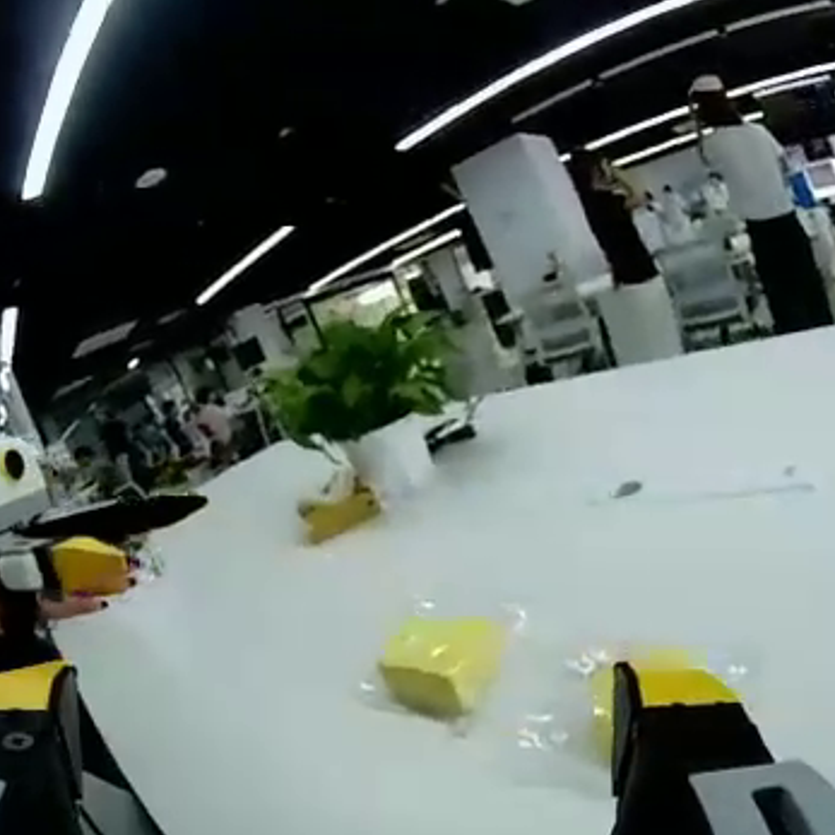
Is the arm more likely to bump nearby things while moving the plant than while moving the yellow silicone block @ (441,662)?
yes

If someone claimed the plant is smaller than the yellow silicone block @ (441,662), would they be in error?
yes

Is the sign of range_to(the yellow silicone block @ (441,662)) minus range_to(the plant) positive or negative?
negative

If the yellow silicone block @ (441,662) is ranked as less distant from the camera than the plant, is that ranking correct or wrong?
correct

